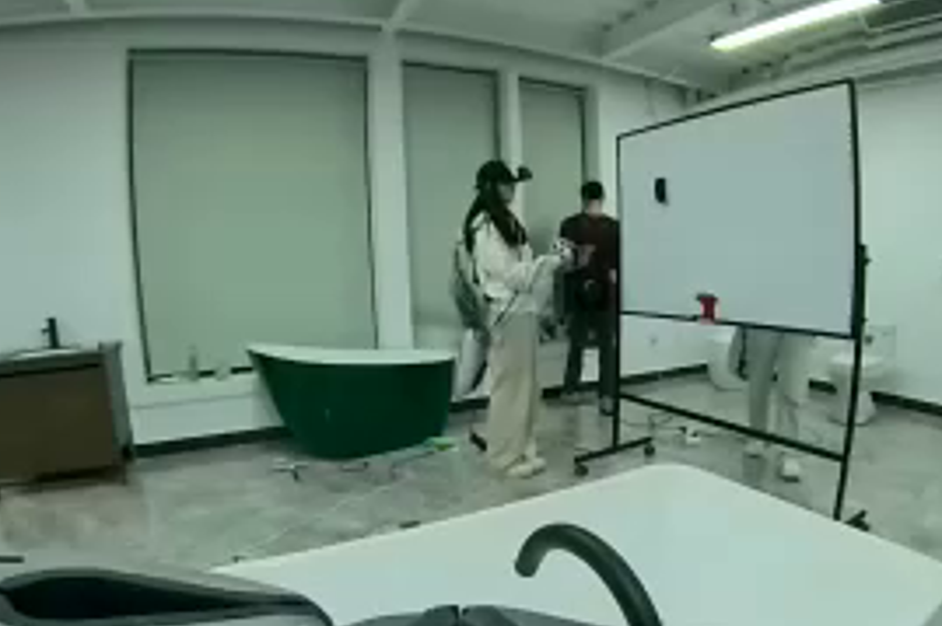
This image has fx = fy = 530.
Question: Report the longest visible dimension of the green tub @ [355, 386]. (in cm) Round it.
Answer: 131

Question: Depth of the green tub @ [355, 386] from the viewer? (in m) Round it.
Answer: 3.47

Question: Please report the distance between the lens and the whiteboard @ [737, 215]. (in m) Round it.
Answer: 2.41

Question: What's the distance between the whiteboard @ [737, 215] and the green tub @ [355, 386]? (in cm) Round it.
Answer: 250

